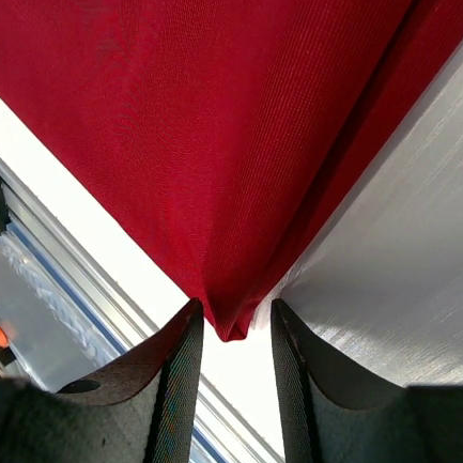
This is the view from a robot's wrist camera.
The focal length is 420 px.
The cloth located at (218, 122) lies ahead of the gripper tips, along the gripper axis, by 2 centimetres.
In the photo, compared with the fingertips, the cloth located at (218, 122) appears higher.
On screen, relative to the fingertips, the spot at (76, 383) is lower.
